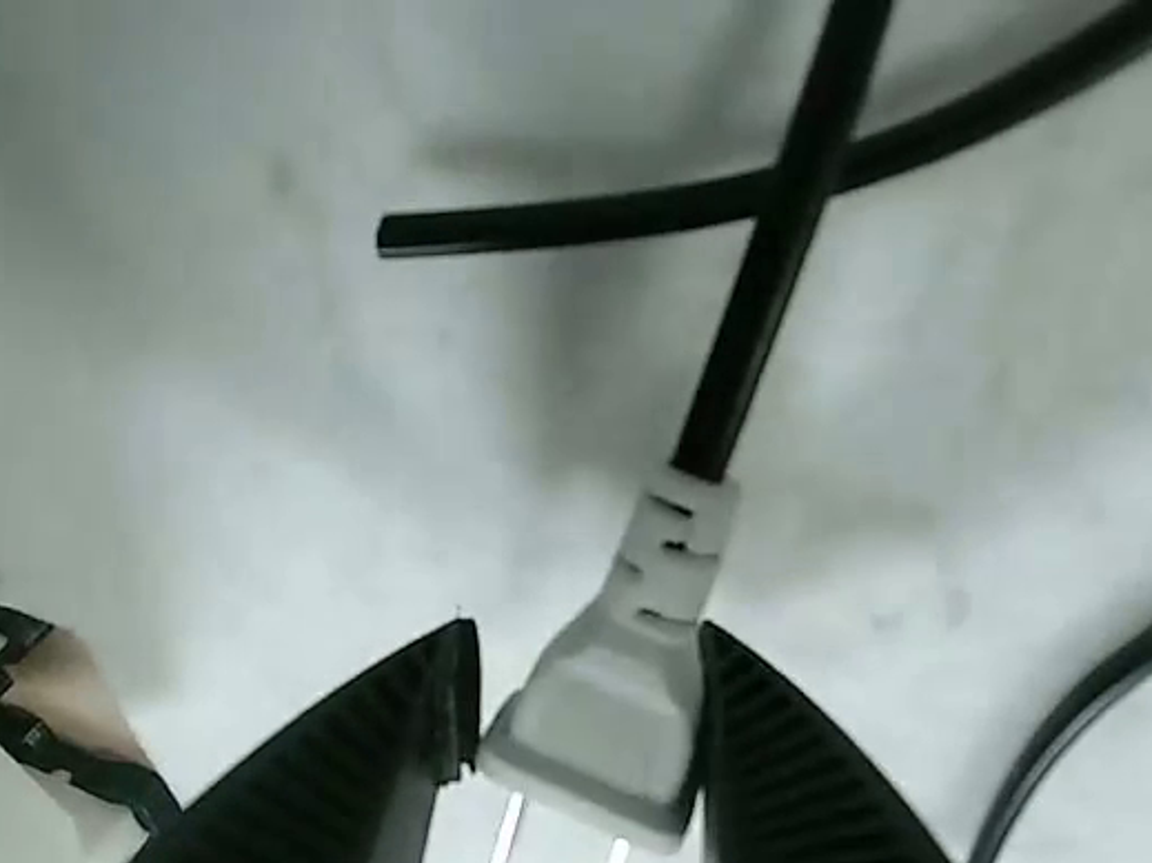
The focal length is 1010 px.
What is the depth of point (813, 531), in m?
0.123
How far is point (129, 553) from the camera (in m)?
0.162
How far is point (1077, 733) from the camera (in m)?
0.127
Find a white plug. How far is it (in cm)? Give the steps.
Pixel: (593, 737)
Edges: (571, 812), (732, 484)
Apparent span = √((732 − 571)² + (812 − 484)²) = 365 px
Real span ≈ 4.0 cm
Depth = focal length × real span ÷ apparent span = 1010 × 4.0 ÷ 365 = 11.1 cm
